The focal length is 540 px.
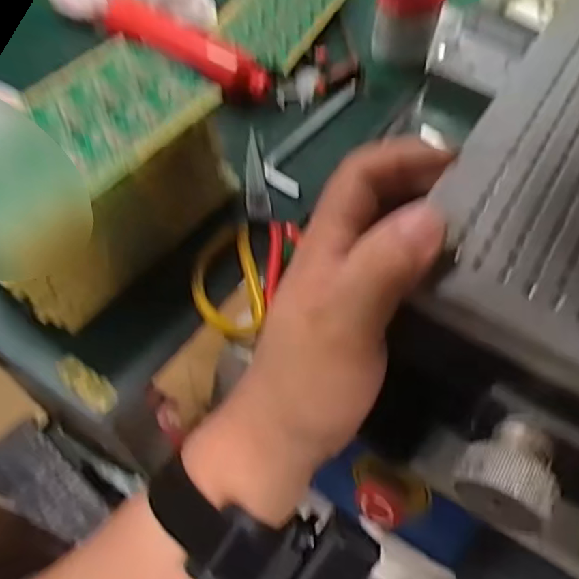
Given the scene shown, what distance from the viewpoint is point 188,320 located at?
0.400 metres

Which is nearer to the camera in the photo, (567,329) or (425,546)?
(567,329)

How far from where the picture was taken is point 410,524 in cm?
41.1

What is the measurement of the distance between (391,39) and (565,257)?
435 mm

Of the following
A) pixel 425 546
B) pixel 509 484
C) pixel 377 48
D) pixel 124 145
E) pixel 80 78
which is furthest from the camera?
pixel 377 48

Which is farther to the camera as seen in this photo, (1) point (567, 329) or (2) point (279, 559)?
(2) point (279, 559)

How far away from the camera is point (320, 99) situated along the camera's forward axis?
0.532 m

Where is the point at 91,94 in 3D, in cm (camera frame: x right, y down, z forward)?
(-13.3, -13.2, 36.5)

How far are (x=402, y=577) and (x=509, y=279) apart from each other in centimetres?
33.7

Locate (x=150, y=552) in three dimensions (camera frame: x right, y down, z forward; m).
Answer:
(-0.059, 0.111, 0.229)

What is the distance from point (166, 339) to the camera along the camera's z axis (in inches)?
15.50

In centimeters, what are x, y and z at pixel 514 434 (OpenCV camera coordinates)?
(8.6, 5.5, 20.8)

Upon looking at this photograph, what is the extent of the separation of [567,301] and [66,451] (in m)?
0.799

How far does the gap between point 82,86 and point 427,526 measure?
404 mm

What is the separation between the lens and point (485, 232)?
21.4cm

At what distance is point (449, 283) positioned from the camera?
199 mm

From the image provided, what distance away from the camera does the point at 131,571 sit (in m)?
0.229

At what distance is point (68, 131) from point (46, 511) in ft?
2.052

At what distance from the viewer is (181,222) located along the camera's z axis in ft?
1.329

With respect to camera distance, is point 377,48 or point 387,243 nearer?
point 387,243

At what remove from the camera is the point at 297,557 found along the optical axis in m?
0.249

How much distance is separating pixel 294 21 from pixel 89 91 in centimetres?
27.8

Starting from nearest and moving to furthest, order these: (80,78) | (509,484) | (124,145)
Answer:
(509,484)
(124,145)
(80,78)
